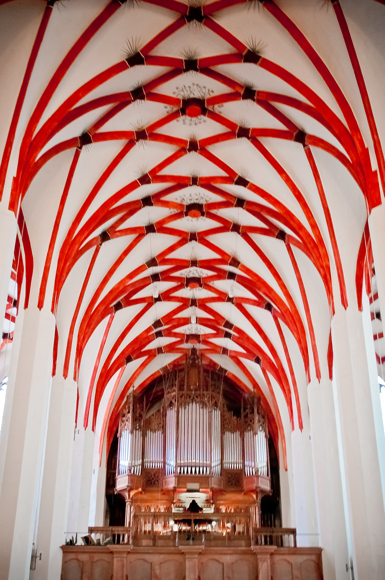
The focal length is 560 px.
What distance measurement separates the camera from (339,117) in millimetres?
11828

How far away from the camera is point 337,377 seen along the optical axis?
43.9 ft

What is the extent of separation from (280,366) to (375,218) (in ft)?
42.7

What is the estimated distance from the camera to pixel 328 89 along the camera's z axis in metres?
11.7

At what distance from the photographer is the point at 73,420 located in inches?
678

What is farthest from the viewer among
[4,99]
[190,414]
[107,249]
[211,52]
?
[190,414]

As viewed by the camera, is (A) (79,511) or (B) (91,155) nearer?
(B) (91,155)

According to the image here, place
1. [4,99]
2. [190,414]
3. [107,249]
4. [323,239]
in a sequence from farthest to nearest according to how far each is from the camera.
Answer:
[190,414] → [107,249] → [323,239] → [4,99]

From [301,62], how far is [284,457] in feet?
57.7

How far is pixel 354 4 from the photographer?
10.4m

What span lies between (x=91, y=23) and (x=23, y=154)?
2.97 m

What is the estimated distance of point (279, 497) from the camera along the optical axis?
25.3 m

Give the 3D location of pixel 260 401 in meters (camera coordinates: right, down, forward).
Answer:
(3.06, 5.07, 25.38)

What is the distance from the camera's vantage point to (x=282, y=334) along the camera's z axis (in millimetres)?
21297

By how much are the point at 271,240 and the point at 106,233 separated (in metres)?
5.23

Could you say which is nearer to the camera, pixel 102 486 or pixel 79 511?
pixel 79 511

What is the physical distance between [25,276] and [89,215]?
2603 millimetres

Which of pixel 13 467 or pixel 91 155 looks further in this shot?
pixel 91 155

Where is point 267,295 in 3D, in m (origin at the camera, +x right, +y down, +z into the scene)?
(2.64, 0.21, 19.69)

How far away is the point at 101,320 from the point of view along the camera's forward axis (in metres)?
20.4

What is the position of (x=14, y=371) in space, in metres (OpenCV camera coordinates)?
(-4.17, 1.90, 13.09)

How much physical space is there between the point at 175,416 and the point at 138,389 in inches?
149

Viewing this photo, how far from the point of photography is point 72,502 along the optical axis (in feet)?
66.3
